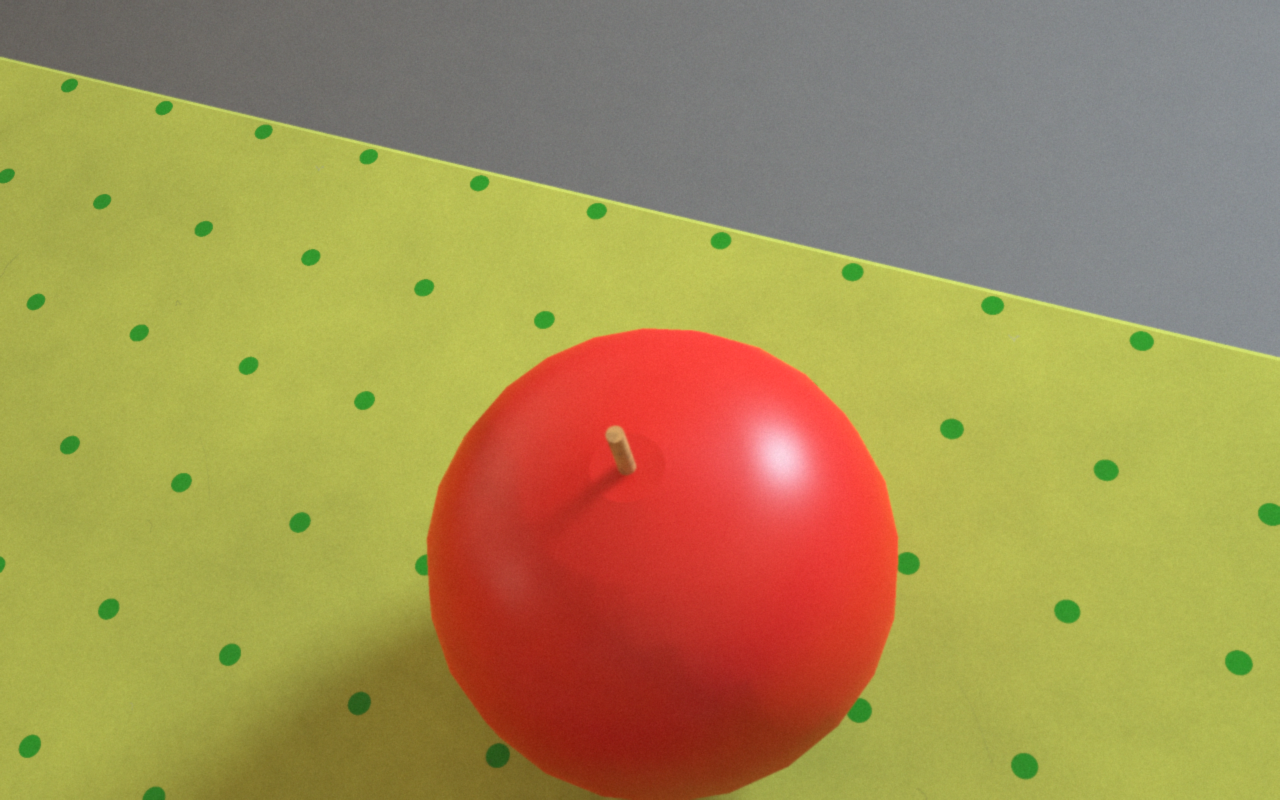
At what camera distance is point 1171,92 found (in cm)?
118.3

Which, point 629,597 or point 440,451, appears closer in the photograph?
point 629,597

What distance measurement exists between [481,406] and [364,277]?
0.044 m

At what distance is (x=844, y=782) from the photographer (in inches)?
9.49

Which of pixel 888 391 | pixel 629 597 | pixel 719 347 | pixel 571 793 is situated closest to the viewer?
pixel 629 597

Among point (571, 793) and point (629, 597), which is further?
point (571, 793)

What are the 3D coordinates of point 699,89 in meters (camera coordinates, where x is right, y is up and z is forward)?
(0.053, 0.278, 1.264)

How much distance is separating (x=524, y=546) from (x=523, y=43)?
1.183m

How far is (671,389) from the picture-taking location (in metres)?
0.205

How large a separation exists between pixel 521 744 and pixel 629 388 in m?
0.056

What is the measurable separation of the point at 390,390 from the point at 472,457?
0.282 feet

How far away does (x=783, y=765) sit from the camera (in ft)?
0.696

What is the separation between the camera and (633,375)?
0.208 metres

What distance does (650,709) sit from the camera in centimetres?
19.5

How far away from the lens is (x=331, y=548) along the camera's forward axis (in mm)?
278

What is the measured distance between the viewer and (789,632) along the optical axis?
0.641 feet

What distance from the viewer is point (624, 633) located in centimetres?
19.2

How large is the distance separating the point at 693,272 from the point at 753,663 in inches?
4.70

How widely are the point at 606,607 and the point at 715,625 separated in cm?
1.5

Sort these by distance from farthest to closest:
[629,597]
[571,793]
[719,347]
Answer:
1. [571,793]
2. [719,347]
3. [629,597]

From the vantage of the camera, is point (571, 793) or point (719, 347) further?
point (571, 793)

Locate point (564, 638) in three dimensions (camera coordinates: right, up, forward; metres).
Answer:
(-0.010, -0.033, 0.195)

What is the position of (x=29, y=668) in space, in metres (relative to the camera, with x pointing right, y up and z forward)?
(-0.119, -0.052, 0.276)
